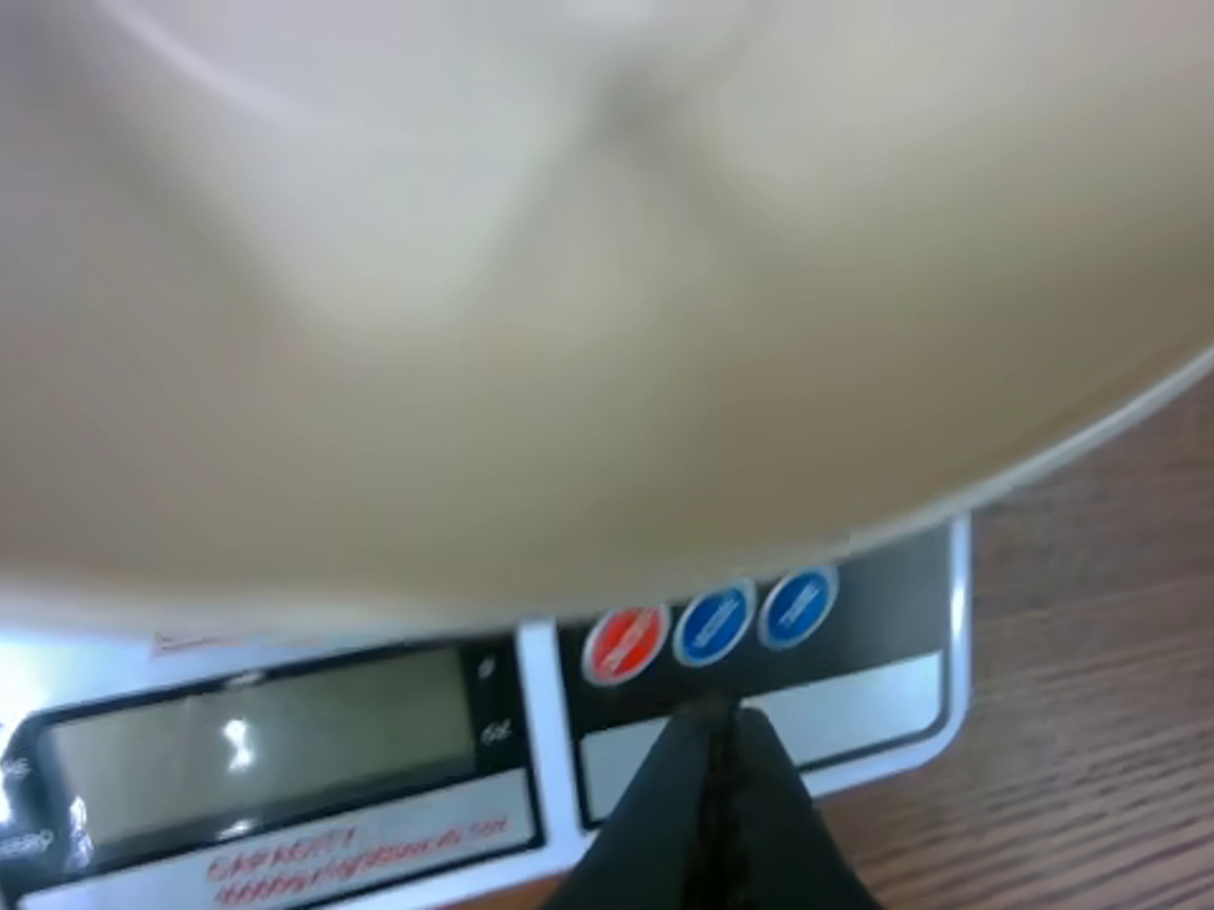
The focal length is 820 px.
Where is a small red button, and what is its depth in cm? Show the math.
Pixel: (631, 633)
Endpoints: (585, 645), (661, 645)
Span in pixels = 661 − 585 = 76 px
Actual span ≈ 1.2 cm
Depth = focal length × actual span ÷ span in pixels = 820 × 1.2 ÷ 76 = 12.9 cm
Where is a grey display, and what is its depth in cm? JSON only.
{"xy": [175, 762], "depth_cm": 10.8}
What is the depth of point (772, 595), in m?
0.13
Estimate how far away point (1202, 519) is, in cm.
18.6
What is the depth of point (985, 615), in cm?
16.9
